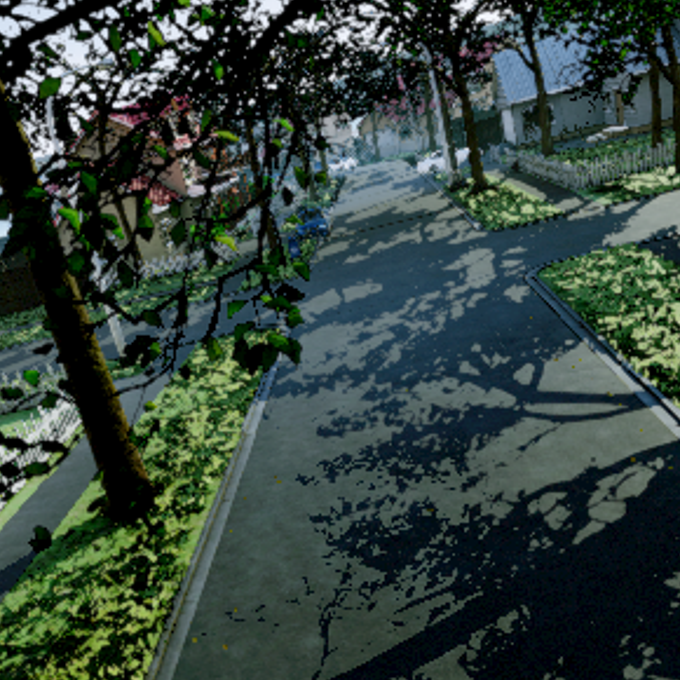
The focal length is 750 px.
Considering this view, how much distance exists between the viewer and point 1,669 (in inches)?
337

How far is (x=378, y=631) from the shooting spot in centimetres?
820

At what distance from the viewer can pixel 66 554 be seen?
36.5ft

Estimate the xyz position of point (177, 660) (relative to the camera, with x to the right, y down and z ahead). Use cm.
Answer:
(-191, 375, 836)

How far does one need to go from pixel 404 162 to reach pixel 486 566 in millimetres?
70299

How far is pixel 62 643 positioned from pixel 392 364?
9854mm

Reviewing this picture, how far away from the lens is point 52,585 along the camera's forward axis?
407 inches

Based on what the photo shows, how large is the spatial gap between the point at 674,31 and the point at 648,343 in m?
38.1

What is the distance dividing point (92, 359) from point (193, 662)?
5312mm

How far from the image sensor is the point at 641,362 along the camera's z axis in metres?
13.9

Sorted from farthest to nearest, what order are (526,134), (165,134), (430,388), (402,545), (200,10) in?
(526,134) → (430,388) → (402,545) → (200,10) → (165,134)

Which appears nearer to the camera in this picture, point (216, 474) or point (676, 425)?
point (676, 425)

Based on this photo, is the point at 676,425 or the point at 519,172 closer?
the point at 676,425

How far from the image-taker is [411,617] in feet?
27.4

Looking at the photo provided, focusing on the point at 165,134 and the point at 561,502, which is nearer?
the point at 165,134

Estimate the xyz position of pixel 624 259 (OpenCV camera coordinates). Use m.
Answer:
(7.11, -1.98, 20.73)

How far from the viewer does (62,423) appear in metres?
16.5

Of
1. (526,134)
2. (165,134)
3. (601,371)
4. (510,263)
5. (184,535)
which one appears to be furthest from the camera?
(526,134)

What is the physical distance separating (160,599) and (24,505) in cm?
518

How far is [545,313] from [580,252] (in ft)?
18.7

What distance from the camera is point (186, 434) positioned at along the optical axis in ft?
50.3

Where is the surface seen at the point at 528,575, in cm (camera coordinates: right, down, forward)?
(206, 268, 871)

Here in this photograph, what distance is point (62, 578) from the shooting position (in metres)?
10.5
